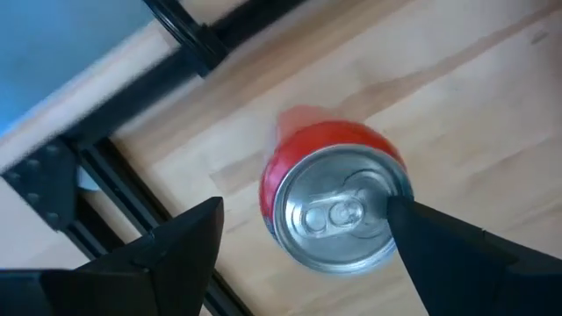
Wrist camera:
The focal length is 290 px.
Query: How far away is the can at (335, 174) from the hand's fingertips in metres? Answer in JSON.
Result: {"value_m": 0.018}
